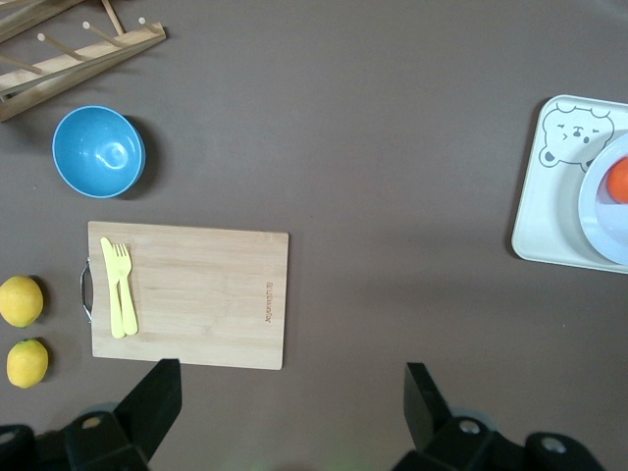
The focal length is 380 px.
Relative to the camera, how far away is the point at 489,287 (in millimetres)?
647

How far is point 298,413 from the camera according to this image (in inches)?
26.94

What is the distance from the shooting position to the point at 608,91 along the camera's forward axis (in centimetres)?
59.8

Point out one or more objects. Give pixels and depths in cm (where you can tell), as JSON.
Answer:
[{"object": "orange", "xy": [618, 183]}, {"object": "plate", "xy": [610, 220], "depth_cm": 62.4}]

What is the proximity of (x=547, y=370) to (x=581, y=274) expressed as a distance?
0.591 feet

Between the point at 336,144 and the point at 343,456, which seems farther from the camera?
the point at 343,456

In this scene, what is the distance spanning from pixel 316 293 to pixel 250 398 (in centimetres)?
22.8

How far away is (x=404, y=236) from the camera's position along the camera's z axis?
0.64m

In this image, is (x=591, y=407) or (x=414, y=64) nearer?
(x=414, y=64)

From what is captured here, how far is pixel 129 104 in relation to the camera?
1.979ft

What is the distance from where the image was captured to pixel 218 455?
698 mm

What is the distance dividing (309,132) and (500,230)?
0.35 metres

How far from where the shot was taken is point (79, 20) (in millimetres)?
586

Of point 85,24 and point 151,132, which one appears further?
point 151,132

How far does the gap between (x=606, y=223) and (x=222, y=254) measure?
25.17 inches

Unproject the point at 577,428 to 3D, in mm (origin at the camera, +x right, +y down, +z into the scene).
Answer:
(472, 342, 684)

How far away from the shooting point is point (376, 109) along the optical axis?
603mm

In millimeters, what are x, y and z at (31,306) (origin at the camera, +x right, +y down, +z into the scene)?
(-468, 110, 619)
